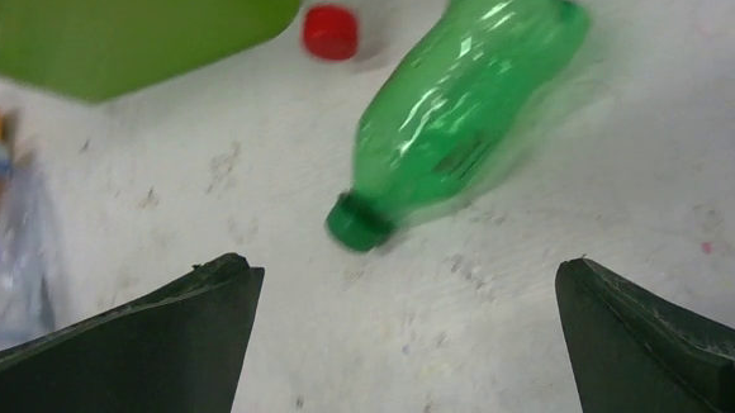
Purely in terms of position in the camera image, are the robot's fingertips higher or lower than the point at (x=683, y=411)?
The robot's fingertips are higher in the camera image.
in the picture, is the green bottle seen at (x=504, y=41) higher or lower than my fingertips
In the picture, the green bottle seen at (x=504, y=41) appears higher than the fingertips.
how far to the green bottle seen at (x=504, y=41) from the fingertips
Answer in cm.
Distance is 12.5 cm.
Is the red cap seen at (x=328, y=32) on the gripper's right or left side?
Going by the photo, left.
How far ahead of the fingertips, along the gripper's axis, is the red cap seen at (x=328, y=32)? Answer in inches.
Something like 6.9 in.
